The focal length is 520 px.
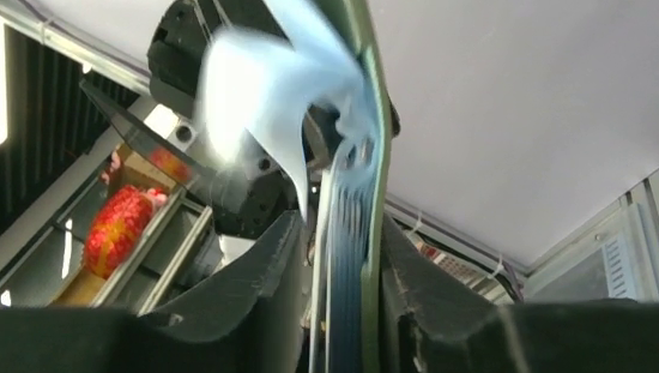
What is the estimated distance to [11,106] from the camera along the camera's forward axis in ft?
10.465

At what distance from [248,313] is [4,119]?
3.567 m

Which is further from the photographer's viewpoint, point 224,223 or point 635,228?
point 635,228

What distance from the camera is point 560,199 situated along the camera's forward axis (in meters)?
0.716

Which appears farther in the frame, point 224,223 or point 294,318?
point 224,223

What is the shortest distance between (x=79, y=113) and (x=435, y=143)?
395.4 cm

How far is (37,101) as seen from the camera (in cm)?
343.1

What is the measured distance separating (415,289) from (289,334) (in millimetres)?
40

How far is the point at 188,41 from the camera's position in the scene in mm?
311

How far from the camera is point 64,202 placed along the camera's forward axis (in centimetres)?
419.4

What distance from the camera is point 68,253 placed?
4058 mm

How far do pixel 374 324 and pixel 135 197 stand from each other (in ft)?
13.571

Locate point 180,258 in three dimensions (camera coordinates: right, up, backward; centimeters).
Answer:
(-115.0, -55.2, -407.1)

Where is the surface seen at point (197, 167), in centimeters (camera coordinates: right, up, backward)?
(-16.2, 2.4, -64.1)

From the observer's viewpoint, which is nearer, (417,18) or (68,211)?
(417,18)

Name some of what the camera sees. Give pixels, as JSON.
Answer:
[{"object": "cover", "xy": [345, 7]}]

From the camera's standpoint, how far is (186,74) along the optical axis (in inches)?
12.56

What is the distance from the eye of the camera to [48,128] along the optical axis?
3738 mm
